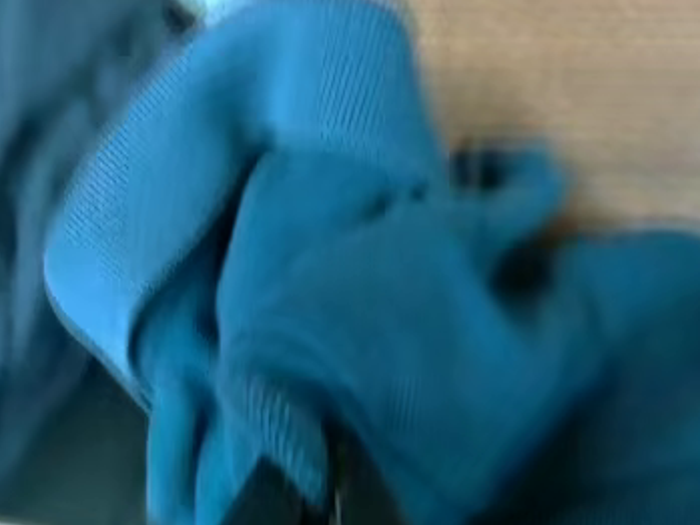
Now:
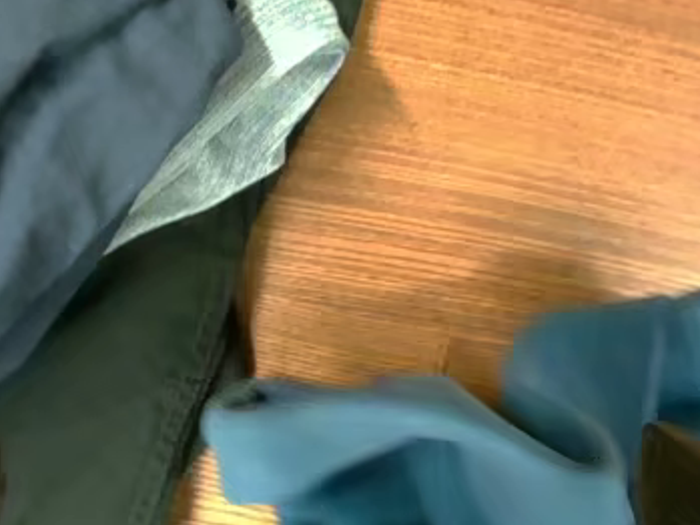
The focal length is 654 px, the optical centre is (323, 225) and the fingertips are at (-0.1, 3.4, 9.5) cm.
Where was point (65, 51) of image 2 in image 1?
[42, 113]
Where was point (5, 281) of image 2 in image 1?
[34, 319]
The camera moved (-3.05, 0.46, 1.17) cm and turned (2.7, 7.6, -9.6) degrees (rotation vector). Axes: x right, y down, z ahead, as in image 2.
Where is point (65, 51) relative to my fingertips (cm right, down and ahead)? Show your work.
Match in image 1: (42, 113)
Lens distortion: small
Without the rotation = (42, 113) rotated by (-2.7, -7.6, 9.6) degrees = (-42, 83)
Parallax in x = -42 - 65 = -107 px
Pixels from centre = -42 - 323 = -365 px
Depth = (focal length * move right - pixels from centre * move ahead) / parallax = (654 * (-3.05) - (-365) * 1.17) / (-107) = (-1994.7 - (-427.05)) / (-107) = -1567.65 / (-107) = 14.7 cm
Right of the camera = (x - centre x) * depth / focal length = (65 - 323) * 14.7 / 654 = -5.8 cm
Down from the camera = (y - centre y) * depth / focal length = (51 - 225) * 14.7 / 654 = -3.9 cm
From the fingertips = (right, down, depth) - fingertips = (-5.8, -3.9, 14.7) - (-0.1, 3.4, 9.5) = (-5.7, -7.3, 5.2) cm
Is that point where the fingertips would close? no
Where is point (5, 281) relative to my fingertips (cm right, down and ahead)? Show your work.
Match in image 1: (34, 319)
Lens distortion: small
Without the rotation = (34, 319) rotated by (-2.7, -7.6, 9.6) degrees = (-95, 297)
Parallax in x = -95 - 5 = -100 px
Pixels from centre = -95 - 323 = -418 px
Depth = (focal length * move right - pixels from centre * move ahead) / parallax = (654 * (-3.05) - (-418) * 1.17) / (-100) = (-1994.7 - (-489.06)) / (-100) = -1505.64 / (-100) = 15.1 cm
Right of the camera = (x - centre x) * depth / focal length = (5 - 323) * 15.1 / 654 = -7.3 cm
Down from the camera = (y - centre y) * depth / focal length = (281 - 225) * 15.1 / 654 = 1.3 cm
From the fingertips = (right, down, depth) - fingertips = (-7.3, 1.3, 15.1) - (-0.1, 3.4, 9.5) = (-7.2, -2.1, 5.6) cm
Is that point where the fingertips would close? no
